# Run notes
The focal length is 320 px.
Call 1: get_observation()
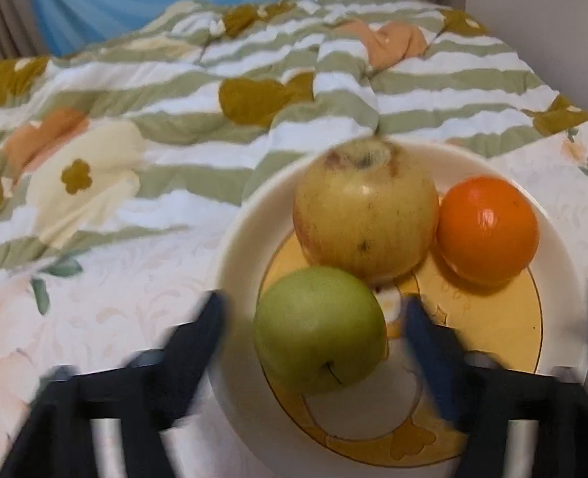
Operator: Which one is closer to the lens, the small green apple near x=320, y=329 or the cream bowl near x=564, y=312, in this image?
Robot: The small green apple.
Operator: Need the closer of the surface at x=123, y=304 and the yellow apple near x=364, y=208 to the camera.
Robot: The yellow apple near x=364, y=208.
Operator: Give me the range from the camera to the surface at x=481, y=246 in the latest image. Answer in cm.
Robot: About 12.8 cm.
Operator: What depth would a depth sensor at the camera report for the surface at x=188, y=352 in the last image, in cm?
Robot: About 8.6 cm.
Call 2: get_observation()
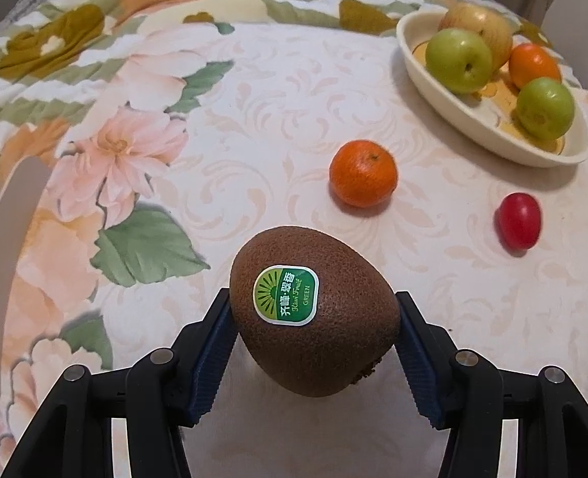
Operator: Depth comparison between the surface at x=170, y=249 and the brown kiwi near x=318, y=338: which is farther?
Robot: The surface at x=170, y=249.
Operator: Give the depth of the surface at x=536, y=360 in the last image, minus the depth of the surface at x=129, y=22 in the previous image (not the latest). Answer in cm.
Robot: -80.6 cm.
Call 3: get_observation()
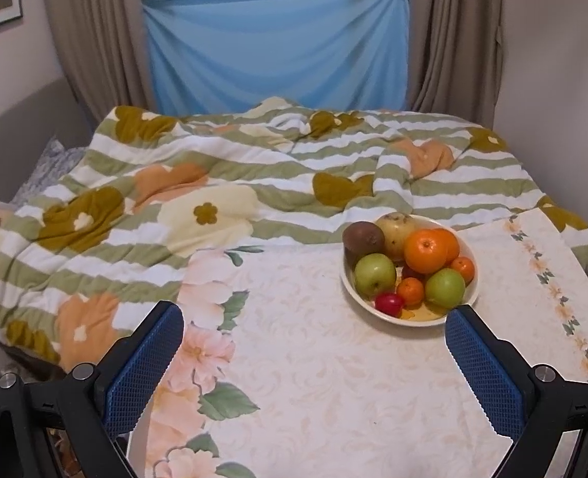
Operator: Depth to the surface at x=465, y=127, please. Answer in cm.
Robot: About 113.6 cm.
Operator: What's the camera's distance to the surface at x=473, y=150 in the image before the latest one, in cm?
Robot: About 19.2 cm.
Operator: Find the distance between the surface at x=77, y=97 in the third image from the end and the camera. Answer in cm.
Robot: About 52.7 cm.
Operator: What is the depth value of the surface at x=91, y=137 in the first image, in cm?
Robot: About 48.2 cm.
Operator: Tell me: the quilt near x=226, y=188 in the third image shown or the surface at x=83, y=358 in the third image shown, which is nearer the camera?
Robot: The surface at x=83, y=358 in the third image shown.
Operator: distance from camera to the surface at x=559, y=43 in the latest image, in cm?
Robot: About 65.4 cm.
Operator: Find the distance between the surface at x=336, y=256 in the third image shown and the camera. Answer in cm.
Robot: About 47.2 cm.
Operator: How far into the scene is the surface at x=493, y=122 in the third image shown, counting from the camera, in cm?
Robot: About 125.7 cm.
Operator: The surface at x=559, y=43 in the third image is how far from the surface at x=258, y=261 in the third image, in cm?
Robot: About 123.1 cm.
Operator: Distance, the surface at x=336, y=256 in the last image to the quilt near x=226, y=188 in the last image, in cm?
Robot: About 48.8 cm.
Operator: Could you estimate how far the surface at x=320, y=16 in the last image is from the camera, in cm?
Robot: About 121.5 cm.
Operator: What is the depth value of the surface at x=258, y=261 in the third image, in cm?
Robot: About 47.7 cm.
